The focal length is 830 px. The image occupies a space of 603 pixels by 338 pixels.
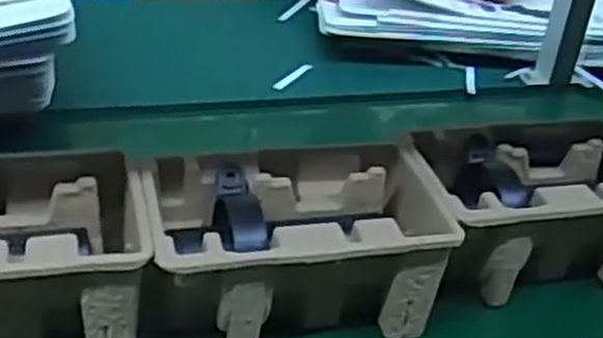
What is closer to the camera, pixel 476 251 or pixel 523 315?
pixel 476 251

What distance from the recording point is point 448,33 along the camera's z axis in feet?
3.776

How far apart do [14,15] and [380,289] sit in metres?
0.480

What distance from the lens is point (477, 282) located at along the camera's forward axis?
0.705 m

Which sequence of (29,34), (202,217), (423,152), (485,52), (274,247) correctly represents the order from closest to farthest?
(274,247)
(202,217)
(423,152)
(29,34)
(485,52)

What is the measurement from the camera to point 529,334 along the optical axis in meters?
0.745

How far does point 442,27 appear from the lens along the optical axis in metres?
1.151

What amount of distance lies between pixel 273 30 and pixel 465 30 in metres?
0.269

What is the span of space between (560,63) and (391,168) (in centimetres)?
48.9

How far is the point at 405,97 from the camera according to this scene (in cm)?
107.5

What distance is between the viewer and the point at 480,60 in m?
1.140

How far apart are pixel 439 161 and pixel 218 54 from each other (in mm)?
492

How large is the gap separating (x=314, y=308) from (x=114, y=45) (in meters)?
0.614

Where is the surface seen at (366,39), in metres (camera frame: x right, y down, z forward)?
(0.090, -0.177, 1.134)

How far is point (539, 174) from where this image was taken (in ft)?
2.567

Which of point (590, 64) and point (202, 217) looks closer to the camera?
point (202, 217)

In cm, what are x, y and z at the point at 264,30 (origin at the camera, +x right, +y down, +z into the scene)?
(-5.1, -19.1, 114.8)

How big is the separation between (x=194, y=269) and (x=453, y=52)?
0.688 m

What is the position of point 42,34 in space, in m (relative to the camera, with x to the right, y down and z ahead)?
(-0.262, -0.136, 0.851)

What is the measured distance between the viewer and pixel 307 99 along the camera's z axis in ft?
3.390

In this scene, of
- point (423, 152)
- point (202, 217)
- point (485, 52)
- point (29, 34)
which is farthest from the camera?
point (485, 52)

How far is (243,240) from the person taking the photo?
602 millimetres

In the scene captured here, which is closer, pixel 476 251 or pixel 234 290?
pixel 234 290
